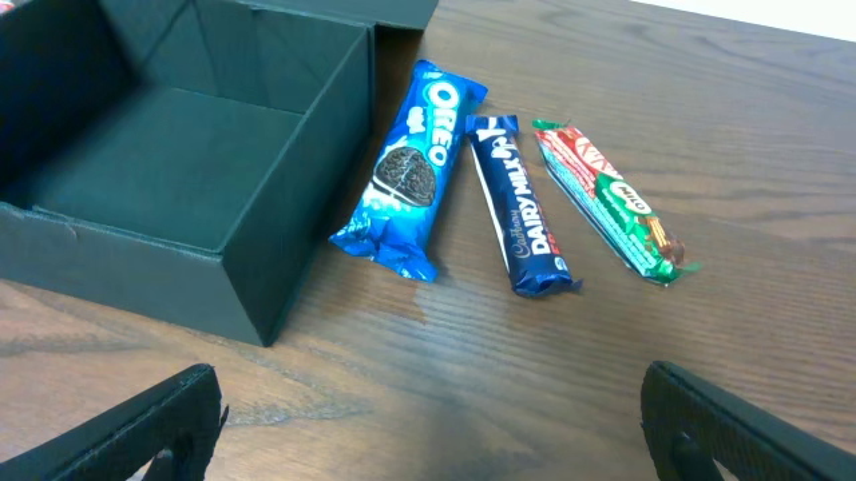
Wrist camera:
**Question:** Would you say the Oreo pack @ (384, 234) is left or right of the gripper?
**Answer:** Left.

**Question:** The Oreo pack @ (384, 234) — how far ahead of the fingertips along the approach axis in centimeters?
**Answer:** 12.9 cm.

